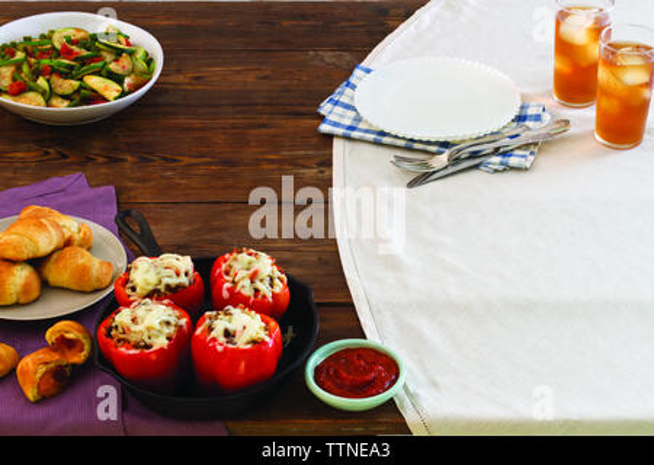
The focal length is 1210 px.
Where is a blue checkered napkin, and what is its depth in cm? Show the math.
Position in the image: (368, 132)
Edges: (319, 109), (537, 147)
Span in the image = √((537 − 319)² + (147 − 109)²) = 221 px
Physical span ≈ 32.7 cm
Depth = focal length × physical span / span in the image = 1210 × 32.7 / 221 = 179.0 cm
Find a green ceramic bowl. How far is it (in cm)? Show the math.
Position in the image: (343, 400)
Edges: (304, 369), (403, 382)
Span in the image = √((403 − 304)² + (382 − 369)²) = 100 px
Physical span ≈ 10.6 cm
Depth = focal length × physical span / span in the image = 1210 × 10.6 / 100 = 128.3 cm
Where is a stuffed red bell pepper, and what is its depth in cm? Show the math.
Position in the image: (147, 343)
Edges: (105, 318), (186, 368)
Span in the image = √((186 − 105)² + (368 − 318)²) = 95 px
Physical span ≈ 9.9 cm
Depth = focal length × physical span / span in the image = 1210 × 9.9 / 95 = 126.1 cm
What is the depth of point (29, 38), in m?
1.916
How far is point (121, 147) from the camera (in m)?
1.781
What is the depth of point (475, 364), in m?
1.355
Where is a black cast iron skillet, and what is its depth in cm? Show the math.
Position in the image: (189, 390)
Edges: (111, 300), (294, 369)
Span in the image = √((294 − 111)² + (369 − 300)²) = 196 px
Physical span ≈ 21.0 cm
Depth = focal length × physical span / span in the image = 1210 × 21.0 / 196 = 129.6 cm
